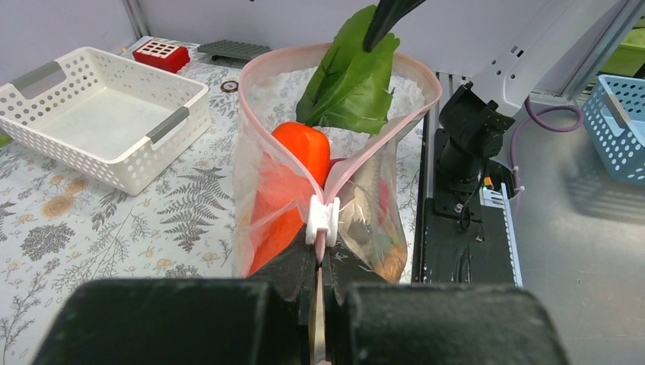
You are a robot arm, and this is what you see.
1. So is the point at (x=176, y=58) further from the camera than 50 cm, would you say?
Yes
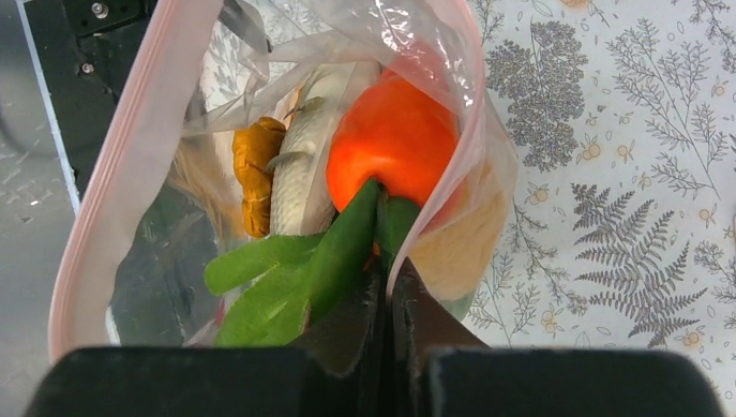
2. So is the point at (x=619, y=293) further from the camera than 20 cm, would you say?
Yes
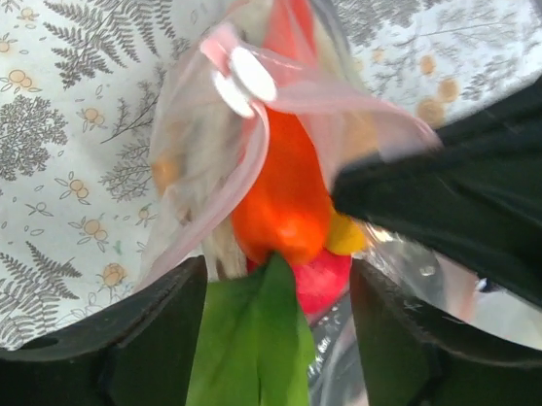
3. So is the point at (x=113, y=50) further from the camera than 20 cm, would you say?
Yes
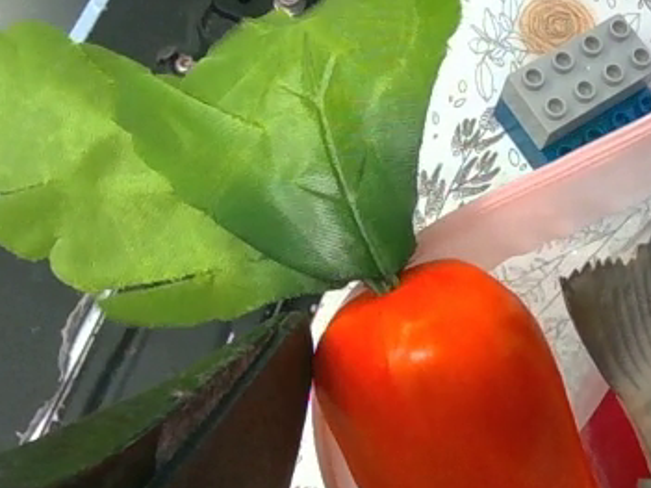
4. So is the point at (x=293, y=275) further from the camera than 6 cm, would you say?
Yes
